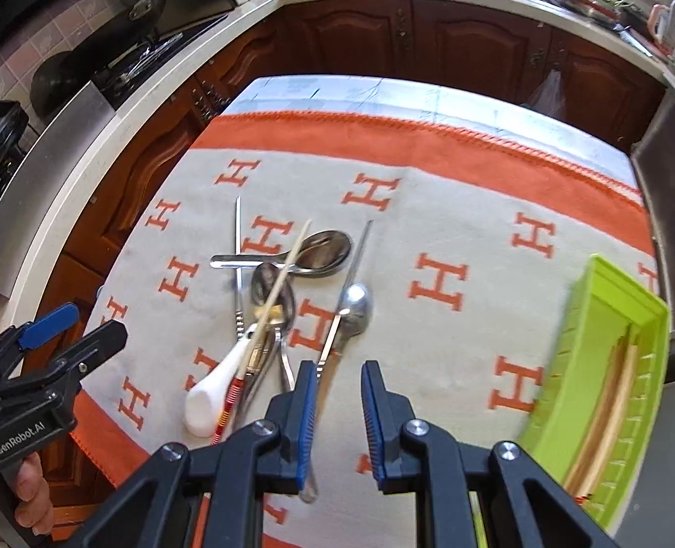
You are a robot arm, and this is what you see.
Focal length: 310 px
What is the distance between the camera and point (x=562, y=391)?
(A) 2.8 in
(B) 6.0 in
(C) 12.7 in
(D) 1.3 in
(B)
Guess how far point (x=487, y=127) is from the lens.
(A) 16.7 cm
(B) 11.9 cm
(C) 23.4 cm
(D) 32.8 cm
(D)
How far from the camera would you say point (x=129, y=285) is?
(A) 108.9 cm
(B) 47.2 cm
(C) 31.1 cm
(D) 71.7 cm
(C)
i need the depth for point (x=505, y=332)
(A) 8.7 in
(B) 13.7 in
(A)
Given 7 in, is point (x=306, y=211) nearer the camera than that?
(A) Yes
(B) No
(B)
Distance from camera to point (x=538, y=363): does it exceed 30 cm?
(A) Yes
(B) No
(B)
